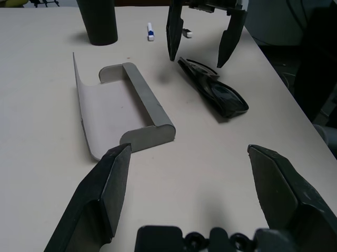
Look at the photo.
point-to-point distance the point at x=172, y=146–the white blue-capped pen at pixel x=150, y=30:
33.6cm
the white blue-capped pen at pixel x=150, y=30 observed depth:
45.1cm
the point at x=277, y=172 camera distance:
8.7cm
